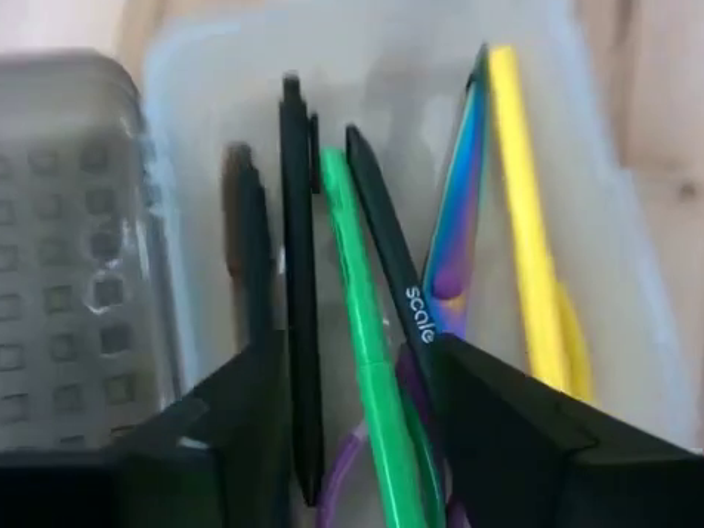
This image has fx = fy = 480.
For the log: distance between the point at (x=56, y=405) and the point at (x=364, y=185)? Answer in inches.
5.3 inches

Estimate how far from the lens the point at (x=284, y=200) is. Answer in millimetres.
174 millimetres

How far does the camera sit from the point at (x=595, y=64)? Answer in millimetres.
197 millimetres

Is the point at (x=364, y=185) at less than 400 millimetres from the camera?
yes

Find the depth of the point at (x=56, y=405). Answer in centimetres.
16.0 centimetres

